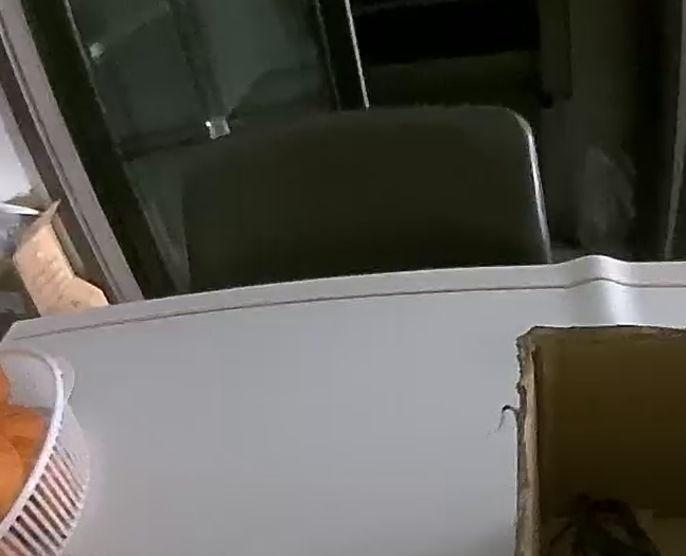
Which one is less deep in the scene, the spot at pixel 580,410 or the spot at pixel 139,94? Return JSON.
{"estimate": "spot at pixel 580,410"}

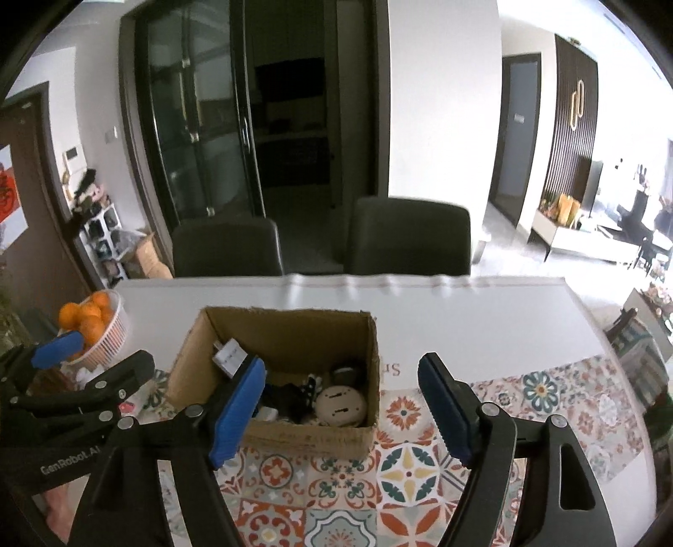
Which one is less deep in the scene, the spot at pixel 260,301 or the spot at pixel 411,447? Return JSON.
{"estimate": "spot at pixel 411,447"}

